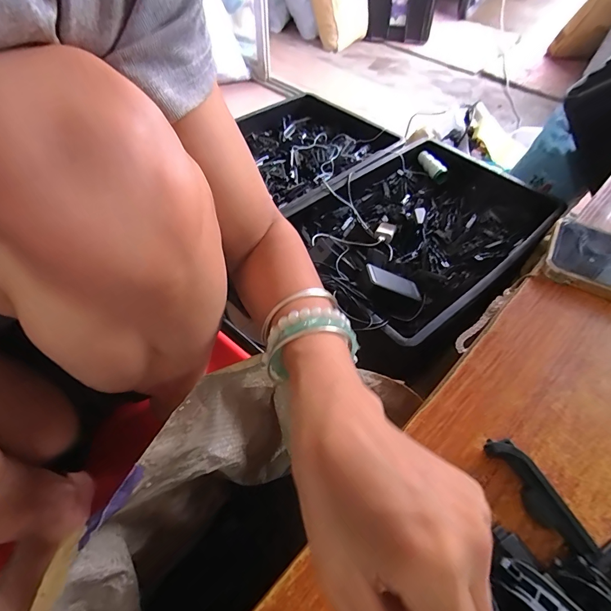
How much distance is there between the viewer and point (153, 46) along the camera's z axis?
16.7 centimetres

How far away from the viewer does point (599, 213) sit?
0.384 meters

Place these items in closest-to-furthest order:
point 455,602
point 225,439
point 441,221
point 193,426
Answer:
point 455,602
point 193,426
point 225,439
point 441,221

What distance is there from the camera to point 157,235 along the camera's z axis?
152 mm

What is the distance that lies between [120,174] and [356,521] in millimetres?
156

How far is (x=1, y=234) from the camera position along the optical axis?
143 mm

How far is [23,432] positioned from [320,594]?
0.798 feet

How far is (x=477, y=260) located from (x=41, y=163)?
2.682 feet

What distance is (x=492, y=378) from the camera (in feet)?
0.895

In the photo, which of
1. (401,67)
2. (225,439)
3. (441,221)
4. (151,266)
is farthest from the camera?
(401,67)

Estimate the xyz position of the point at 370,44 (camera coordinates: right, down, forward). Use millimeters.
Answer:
(407, -1639, 2343)

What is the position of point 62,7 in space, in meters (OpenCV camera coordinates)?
(-0.093, -0.114, 0.141)

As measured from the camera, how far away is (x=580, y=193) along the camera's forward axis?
88.5cm

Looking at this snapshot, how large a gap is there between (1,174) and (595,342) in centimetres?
37.9

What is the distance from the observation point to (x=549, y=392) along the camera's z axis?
0.263m

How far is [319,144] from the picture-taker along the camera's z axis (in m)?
1.086

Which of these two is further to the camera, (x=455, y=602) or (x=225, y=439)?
(x=225, y=439)

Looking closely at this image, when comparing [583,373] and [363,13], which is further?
[363,13]

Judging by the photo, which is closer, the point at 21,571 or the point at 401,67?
the point at 21,571

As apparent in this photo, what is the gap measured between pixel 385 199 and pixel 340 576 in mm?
891

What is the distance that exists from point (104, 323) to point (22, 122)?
0.277 ft

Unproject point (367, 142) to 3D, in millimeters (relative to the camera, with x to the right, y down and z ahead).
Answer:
(178, -471, 1070)

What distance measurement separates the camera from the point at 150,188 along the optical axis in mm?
144
